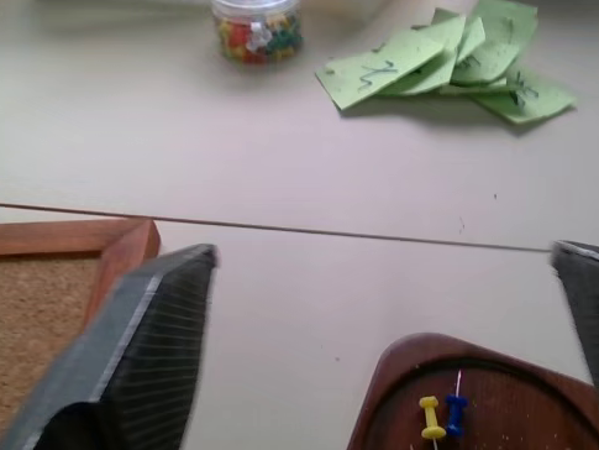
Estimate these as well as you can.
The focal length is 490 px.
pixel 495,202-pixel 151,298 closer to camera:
Pixel 151,298.
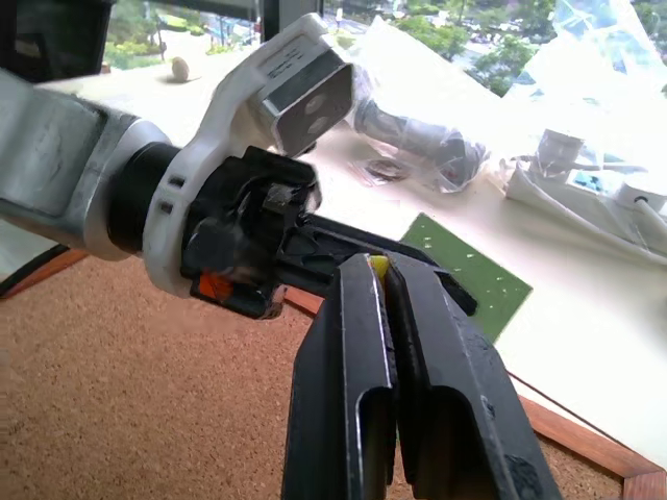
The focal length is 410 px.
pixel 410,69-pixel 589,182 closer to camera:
Pixel 589,182.
